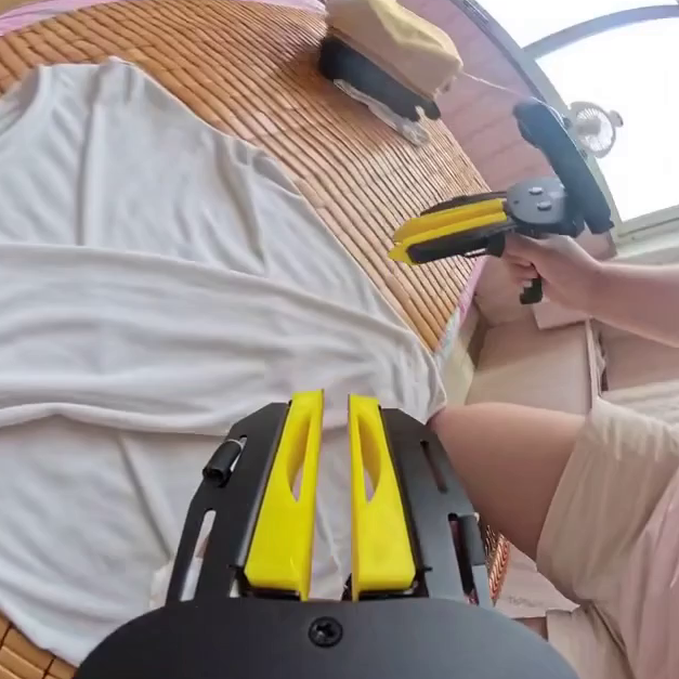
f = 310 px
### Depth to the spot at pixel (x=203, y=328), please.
About 23.3 centimetres.

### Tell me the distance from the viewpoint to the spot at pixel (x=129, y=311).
Maybe 20.0 centimetres.

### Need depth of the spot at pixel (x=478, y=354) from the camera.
That's 163.8 centimetres.

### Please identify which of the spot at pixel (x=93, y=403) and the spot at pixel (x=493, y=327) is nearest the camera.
The spot at pixel (x=93, y=403) is closest.

